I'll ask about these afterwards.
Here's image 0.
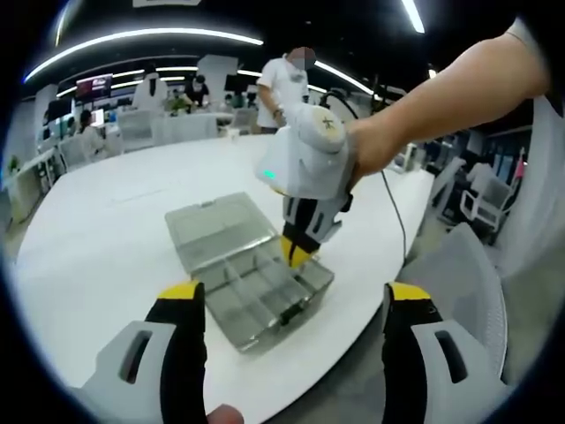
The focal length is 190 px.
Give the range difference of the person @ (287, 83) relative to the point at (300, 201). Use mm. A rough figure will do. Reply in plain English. 1068 millimeters.
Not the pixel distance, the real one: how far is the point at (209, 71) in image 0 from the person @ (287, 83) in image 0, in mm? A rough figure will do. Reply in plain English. Roughly 3833 millimeters.
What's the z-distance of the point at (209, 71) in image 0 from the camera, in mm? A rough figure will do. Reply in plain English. Depth: 3520 millimeters.
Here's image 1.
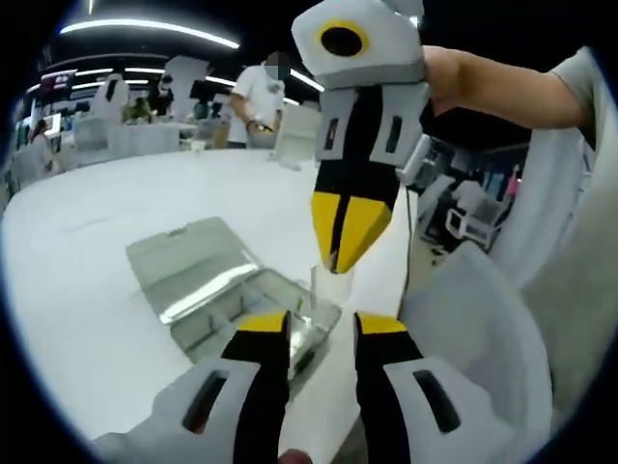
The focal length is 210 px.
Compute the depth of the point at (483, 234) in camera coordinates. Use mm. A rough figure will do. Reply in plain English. The depth is 1842 millimeters.
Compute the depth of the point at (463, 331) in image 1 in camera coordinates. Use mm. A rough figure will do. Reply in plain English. Roughly 191 millimeters.
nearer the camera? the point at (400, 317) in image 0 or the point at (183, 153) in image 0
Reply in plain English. It's the point at (400, 317) in image 0.
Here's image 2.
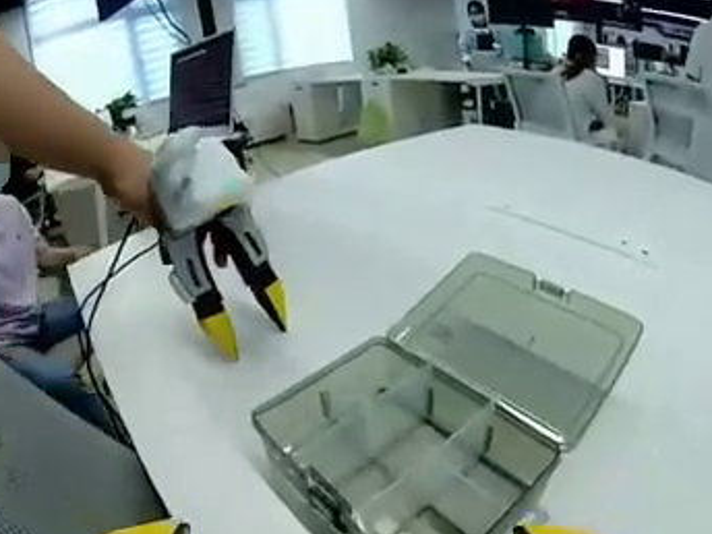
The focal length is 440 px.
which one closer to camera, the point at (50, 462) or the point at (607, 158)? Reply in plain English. The point at (50, 462) is closest.
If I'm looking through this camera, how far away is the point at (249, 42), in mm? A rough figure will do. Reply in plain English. That's 4132 millimeters.
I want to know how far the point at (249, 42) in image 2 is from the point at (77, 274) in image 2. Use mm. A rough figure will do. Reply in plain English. Estimated: 4296 millimeters.
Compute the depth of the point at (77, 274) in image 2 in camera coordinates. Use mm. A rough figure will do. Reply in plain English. It's roughly 644 millimeters from the lens.
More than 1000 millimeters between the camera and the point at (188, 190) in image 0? No.
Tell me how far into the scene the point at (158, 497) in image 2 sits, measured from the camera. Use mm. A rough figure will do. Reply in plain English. Maybe 271 millimeters.
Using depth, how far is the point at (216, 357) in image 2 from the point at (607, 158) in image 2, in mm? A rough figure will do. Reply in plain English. 1039 millimeters
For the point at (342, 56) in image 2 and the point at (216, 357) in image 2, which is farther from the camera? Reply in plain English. The point at (342, 56) in image 2 is the more distant one.
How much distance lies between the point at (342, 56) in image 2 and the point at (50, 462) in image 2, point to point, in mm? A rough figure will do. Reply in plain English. Straight line: 5324 millimeters.
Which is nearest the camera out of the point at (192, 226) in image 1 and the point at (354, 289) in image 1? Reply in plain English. Looks like the point at (192, 226) in image 1.
